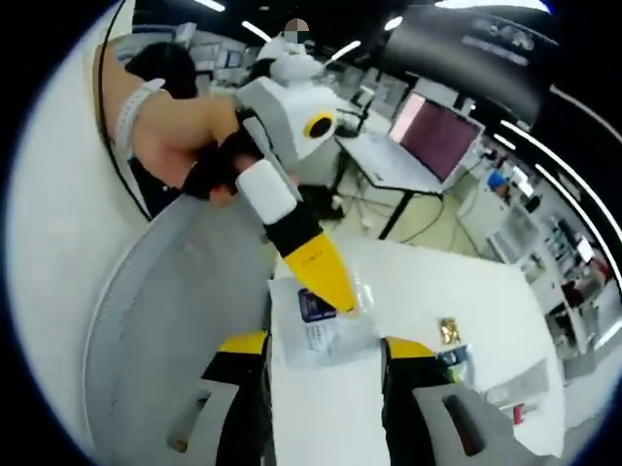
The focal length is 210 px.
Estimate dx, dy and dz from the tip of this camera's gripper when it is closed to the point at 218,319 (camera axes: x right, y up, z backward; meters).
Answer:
(-0.162, -0.055, -0.124)

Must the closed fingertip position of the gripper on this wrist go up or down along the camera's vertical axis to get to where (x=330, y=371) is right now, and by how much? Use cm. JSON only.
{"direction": "down", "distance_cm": 13.2}

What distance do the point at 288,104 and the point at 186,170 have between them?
0.278 feet

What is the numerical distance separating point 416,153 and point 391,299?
0.486m

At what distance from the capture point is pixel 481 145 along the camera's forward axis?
3207 mm

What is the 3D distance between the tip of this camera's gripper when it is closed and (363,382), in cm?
20.7

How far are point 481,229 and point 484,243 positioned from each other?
0.589ft

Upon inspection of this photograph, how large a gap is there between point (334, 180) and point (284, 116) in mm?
1691

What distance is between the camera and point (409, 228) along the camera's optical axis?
6.654 ft

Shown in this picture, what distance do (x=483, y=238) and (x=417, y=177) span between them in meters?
2.336

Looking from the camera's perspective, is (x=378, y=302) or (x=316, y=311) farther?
(x=378, y=302)

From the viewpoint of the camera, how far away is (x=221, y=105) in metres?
0.101

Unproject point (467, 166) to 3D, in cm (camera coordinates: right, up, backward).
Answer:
(221.5, 117.8, -244.6)

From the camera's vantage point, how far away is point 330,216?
1668mm

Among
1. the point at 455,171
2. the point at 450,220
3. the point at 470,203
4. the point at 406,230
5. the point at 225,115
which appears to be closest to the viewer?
the point at 225,115

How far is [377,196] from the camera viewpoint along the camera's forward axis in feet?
6.831

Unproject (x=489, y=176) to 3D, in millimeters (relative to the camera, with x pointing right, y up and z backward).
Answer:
(2282, 922, -2053)

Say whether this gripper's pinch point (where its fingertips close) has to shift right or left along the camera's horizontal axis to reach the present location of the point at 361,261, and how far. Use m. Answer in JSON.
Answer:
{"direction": "right", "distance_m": 0.067}

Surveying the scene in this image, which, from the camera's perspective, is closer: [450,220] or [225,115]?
[225,115]

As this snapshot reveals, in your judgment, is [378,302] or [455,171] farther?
[455,171]

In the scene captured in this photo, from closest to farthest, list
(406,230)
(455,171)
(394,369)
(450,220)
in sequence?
(394,369) < (455,171) < (406,230) < (450,220)

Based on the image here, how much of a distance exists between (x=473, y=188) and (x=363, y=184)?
167.2 cm

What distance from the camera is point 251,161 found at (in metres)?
0.097

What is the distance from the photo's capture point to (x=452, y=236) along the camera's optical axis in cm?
224.7

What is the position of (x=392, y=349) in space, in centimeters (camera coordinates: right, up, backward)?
(3.5, -5.5, -9.2)

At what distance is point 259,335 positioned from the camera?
4.05 inches

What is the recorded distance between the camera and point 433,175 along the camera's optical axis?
1.754 ft
